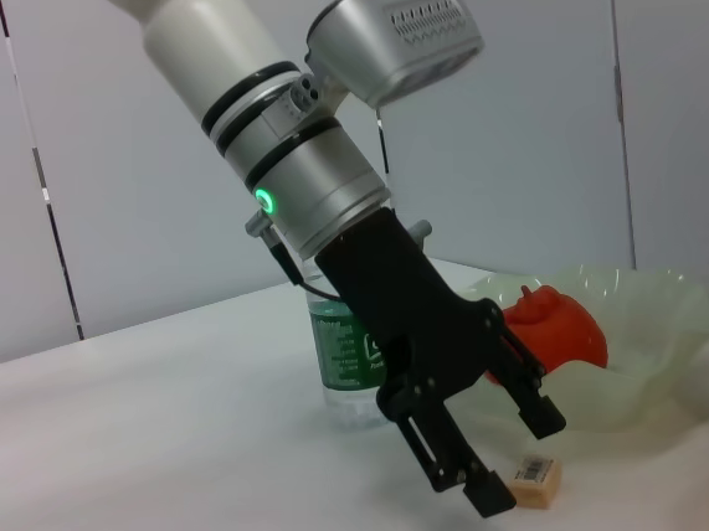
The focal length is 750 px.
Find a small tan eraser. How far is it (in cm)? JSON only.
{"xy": [537, 478], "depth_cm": 39.5}
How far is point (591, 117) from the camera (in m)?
0.669
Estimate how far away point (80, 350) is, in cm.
78.9
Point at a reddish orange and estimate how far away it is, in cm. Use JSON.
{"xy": [553, 328], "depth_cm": 50.1}
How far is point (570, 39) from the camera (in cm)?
66.6
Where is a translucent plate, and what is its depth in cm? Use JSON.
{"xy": [633, 334], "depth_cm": 55.7}
